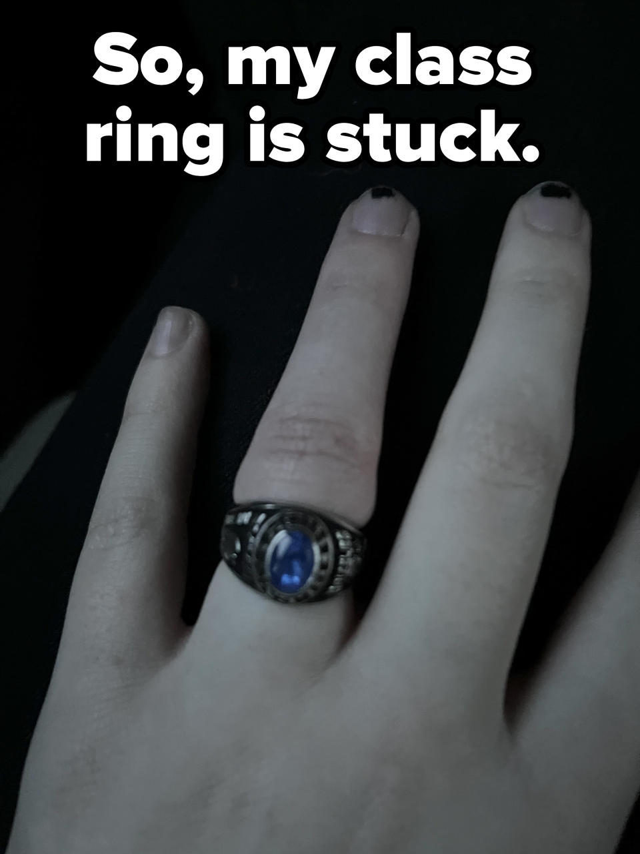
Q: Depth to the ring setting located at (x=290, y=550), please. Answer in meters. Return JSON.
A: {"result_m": 0.156}
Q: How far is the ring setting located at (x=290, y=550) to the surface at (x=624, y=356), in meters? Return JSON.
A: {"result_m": 0.062}
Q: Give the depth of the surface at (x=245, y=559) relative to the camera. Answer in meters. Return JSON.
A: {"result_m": 0.159}
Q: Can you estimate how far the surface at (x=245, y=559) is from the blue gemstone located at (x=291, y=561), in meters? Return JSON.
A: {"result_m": 0.007}
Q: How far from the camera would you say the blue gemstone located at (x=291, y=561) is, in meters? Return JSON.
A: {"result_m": 0.157}
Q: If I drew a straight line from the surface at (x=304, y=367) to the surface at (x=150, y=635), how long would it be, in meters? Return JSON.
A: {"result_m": 0.049}
